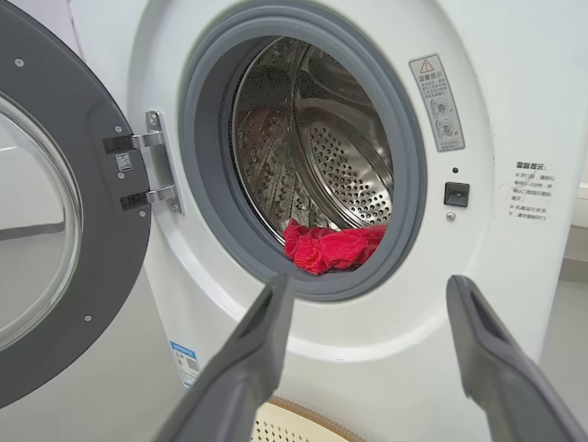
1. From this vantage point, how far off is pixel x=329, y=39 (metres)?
I'd say 0.351 m.
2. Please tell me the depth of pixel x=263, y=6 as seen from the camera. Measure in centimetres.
About 37.9 cm from the camera.
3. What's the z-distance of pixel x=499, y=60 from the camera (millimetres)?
262 mm from the camera.
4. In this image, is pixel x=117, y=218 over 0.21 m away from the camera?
yes
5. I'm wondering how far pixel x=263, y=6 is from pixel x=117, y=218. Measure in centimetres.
Approximately 31.4 cm.
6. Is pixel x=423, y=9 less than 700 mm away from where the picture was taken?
yes
